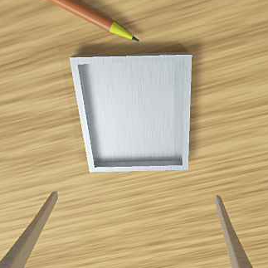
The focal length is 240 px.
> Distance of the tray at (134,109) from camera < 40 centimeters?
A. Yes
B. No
A
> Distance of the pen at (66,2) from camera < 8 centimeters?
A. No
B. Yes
A
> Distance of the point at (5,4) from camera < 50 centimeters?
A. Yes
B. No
A
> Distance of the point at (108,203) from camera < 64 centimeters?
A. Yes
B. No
A
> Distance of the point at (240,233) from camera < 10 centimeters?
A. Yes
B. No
B
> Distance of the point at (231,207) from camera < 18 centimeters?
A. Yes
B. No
B
